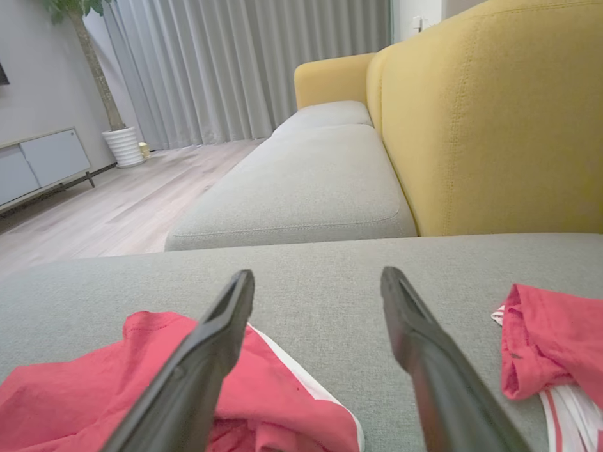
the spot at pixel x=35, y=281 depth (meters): 0.53
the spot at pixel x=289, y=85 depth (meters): 3.67
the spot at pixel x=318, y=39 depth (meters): 3.44
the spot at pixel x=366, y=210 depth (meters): 0.66
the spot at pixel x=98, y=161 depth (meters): 3.33
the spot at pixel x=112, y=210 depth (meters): 2.13
